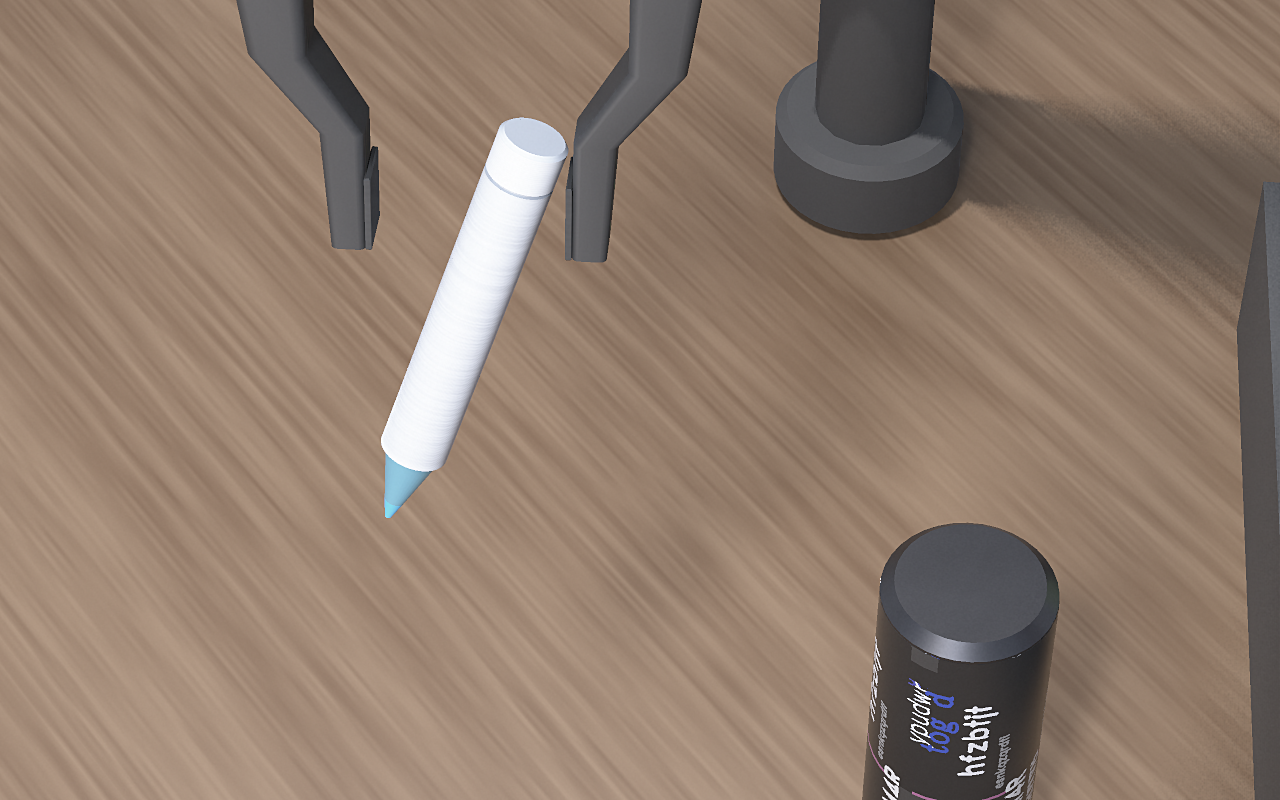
Ranking the spot at 886,21 and the marker seen at 470,303 by distance from the camera, which comes out farther? Reply in plain English. -> Given the spot at 886,21 and the marker seen at 470,303, the farther one from the lens is the spot at 886,21.
Would the spot at 822,140 be more than 0.73 metres from the camera in this shot? -> yes
Depth to the spot at 671,146, please. Reply in plain English. -> The spot at 671,146 is at a depth of 1.41 metres.
Where along the depth axis is the spot at 1039,559, counting from the camera? Reply in plain English. -> From the viewpoint of this photo, the spot at 1039,559 is 1.10 metres away.
Can you estimate how far the spot at 1039,559 is from the marker seen at 470,303? Reply in plain English. -> The actual distance between the marker seen at 470,303 and the spot at 1039,559 is close to 0.31 metres.
What's the distance to the spot at 867,200 from the camera position? Reply in plain English. -> The camera is separated from the spot at 867,200 by 1.36 metres.
Between the spot at 255,243 and the spot at 966,607, which is at greater depth? Reply in plain English. -> Of the two, the spot at 255,243 and the spot at 966,607, the farther is the spot at 255,243.
So how far is the spot at 255,243 from the spot at 822,140? Reply in plain English. -> Measured point to point, the spot at 255,243 and the spot at 822,140 are 0.21 metres apart.
